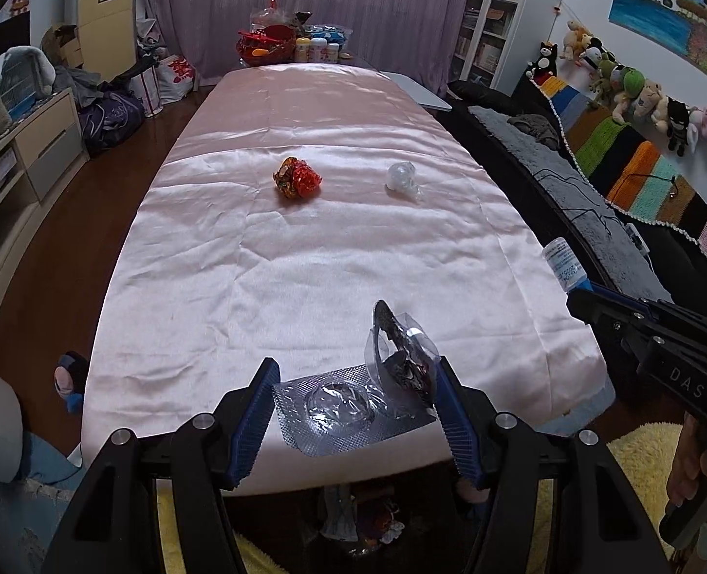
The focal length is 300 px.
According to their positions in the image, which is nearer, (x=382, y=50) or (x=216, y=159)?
(x=216, y=159)

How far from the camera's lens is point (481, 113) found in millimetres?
1292

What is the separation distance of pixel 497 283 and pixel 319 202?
0.223m

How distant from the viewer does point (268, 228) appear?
0.306 meters

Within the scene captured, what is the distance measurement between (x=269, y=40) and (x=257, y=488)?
1.161m

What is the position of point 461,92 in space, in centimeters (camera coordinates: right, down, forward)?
(64.5, -116.6, 143.8)

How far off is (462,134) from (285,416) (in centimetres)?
167.5

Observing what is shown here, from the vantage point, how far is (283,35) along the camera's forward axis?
0.774 m

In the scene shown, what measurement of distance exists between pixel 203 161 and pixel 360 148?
0.239 metres

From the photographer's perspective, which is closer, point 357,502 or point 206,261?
point 206,261

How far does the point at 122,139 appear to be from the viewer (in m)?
1.170

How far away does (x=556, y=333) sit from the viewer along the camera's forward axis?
268 millimetres

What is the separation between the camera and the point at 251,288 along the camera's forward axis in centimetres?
25.8

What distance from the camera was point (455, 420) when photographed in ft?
0.275

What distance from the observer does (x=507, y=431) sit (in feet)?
0.222

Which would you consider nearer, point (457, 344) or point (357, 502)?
point (457, 344)

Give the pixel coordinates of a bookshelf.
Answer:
(490,27)

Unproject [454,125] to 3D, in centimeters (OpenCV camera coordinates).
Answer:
(56.6, -91.1, 144.4)

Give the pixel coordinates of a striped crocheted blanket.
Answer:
[633, 144]
